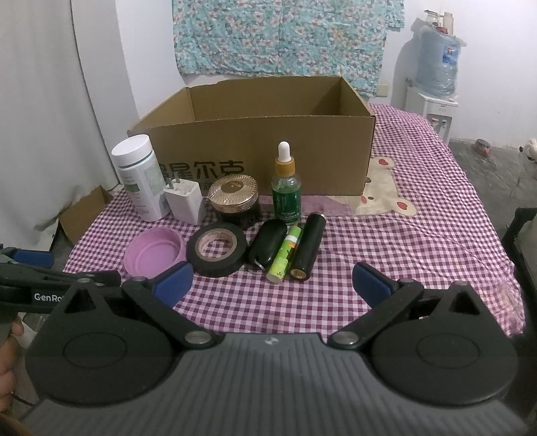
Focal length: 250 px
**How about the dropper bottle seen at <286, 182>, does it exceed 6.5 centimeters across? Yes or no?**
no

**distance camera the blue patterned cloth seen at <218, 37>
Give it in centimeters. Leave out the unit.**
116.2

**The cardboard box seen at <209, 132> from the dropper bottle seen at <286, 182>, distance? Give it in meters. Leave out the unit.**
0.111

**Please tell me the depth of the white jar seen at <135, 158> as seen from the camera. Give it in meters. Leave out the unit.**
0.256

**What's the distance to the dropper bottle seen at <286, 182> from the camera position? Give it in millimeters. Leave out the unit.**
290

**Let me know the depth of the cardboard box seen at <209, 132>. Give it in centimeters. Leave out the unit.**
29.0

